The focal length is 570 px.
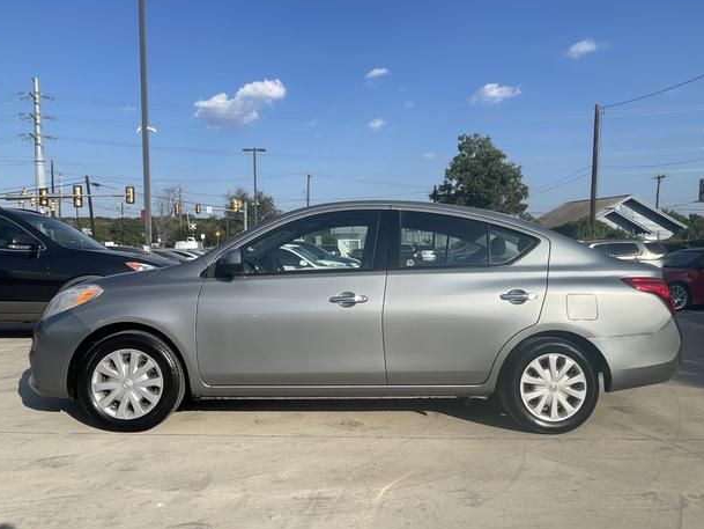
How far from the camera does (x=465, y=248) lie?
4.36 m

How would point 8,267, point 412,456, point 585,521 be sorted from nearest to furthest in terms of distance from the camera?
point 585,521 → point 412,456 → point 8,267

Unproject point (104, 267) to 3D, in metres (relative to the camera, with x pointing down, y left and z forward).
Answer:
(0.05, 3.24, 7.54)

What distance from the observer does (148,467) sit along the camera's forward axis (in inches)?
147

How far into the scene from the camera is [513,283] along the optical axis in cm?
422

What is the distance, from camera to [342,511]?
3200 millimetres

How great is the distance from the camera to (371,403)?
198 inches

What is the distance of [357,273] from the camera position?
4.28 metres

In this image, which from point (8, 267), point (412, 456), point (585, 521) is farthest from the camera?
point (8, 267)

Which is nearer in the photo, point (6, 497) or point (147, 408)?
point (6, 497)

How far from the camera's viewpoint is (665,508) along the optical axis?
3236 mm

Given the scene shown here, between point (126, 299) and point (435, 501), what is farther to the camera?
point (126, 299)

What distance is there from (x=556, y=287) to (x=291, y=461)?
2.25 metres

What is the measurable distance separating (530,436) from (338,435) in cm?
143

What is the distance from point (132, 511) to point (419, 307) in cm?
224

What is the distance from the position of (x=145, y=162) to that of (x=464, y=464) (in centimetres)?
1499

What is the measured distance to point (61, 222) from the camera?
27.4 feet

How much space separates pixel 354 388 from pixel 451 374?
0.72 meters

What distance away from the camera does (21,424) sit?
4.55 m

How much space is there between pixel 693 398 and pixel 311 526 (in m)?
4.07

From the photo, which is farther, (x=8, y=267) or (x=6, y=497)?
(x=8, y=267)

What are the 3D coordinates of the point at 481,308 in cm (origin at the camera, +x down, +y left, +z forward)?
(32, -94, 417)

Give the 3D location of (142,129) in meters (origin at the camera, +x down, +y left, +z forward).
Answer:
(-3.87, 5.98, 16.49)
